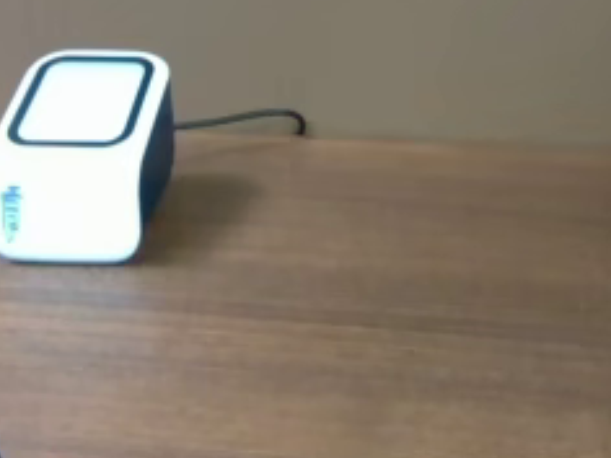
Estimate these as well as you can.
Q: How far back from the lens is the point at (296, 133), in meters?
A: 0.652
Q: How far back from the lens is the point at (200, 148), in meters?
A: 0.633
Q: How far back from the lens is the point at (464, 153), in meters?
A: 0.607
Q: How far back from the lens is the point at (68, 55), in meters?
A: 0.541
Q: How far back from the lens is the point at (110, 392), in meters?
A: 0.399
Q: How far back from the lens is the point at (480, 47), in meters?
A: 0.588
